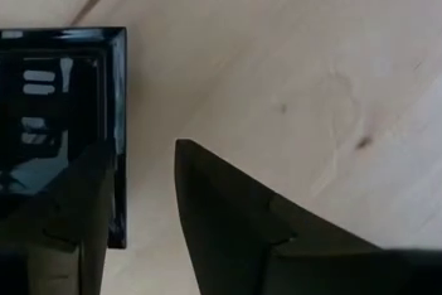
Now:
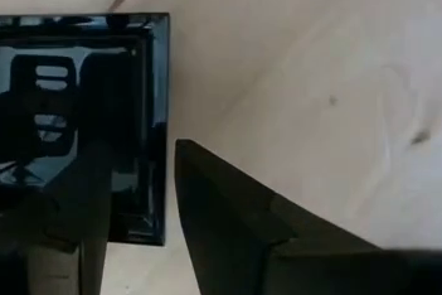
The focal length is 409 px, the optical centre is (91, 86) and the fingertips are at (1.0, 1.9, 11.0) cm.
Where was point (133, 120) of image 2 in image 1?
[95, 127]
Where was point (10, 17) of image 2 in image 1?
out of view
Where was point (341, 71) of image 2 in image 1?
[290, 80]
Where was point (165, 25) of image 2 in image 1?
[122, 39]
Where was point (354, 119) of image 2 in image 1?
[303, 125]
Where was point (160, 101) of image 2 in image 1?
[120, 109]
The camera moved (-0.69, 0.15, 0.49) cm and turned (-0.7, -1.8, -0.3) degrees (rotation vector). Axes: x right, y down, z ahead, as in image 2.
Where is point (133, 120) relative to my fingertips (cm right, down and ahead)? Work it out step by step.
Same point in image 1: (95, 127)
Lens distortion: small
Without the rotation = (95, 127) rotated by (0.7, 1.8, 0.3) degrees = (108, 122)
Shift in x = 108 − 133 = -25 px
Pixels from centre = 108 − 91 = 17 px
Depth = (focal length × move right − pixels from centre × move ahead) ÷ shift = (409 × (-0.69) − 17 × 0.49) ÷ (-25) = (-282.21 − 8.33) ÷ (-25) = -290.54 ÷ (-25) = 11.6 cm
Right of the camera = (x − centre x) × depth ÷ focal length = (133 − 91) × 11.6 ÷ 409 = 1.2 cm
Down from the camera = (y − centre y) × depth ÷ focal length = (120 − 86) × 11.6 ÷ 409 = 1.0 cm
Offset = (right, down, depth) − fingertips = (1.2, 1.0, 11.6) − (1.0, 1.9, 11.0) = (0.2, -0.9, 0.6) cm
Between the fingers? maybe
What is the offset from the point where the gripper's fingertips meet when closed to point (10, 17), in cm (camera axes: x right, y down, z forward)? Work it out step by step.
Same point in image 1: out of view, so can't triangulate
Depth by eye ≈ 10.8 cm
Right of the camera = (x − centre x) × depth ÷ focal length = (10 − 91) × 10.8 ÷ 409 = -2.1 cm
Down from the camera = (y − centre y) × depth ÷ focal length = (17 − 86) × 10.8 ÷ 409 = -1.8 cm
Offset = (right, down, depth) − fingertips = (-2.1, -1.8, 10.8) − (1.0, 1.9, 11.0) = (-3.1, -3.7, -0.2) cm
Between the fingers? no
